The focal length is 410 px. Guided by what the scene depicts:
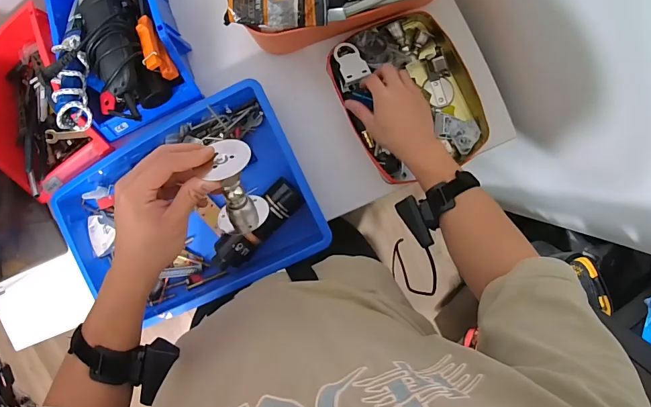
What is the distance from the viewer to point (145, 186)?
12.76 inches

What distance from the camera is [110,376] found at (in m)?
0.329

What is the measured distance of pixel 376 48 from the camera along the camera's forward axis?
630 mm

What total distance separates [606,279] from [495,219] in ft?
3.091

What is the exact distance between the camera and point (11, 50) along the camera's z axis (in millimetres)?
593

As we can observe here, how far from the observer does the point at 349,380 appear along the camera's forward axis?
269mm

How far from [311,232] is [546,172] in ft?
1.562

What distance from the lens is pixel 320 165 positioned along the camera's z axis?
0.698 metres

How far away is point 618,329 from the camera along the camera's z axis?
410 millimetres

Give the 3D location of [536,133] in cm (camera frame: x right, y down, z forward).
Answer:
(40.2, -13.2, 70.1)

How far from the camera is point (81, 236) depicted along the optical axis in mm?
661

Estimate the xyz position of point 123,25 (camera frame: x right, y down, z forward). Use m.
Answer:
(-0.302, -0.273, 0.530)

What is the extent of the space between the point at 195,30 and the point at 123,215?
0.479m

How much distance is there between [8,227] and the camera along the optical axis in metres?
0.560

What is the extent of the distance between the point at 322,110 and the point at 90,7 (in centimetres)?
42.7

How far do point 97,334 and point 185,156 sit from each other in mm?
188

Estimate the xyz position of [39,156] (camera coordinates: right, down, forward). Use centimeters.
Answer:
(-53.6, -9.1, 63.8)
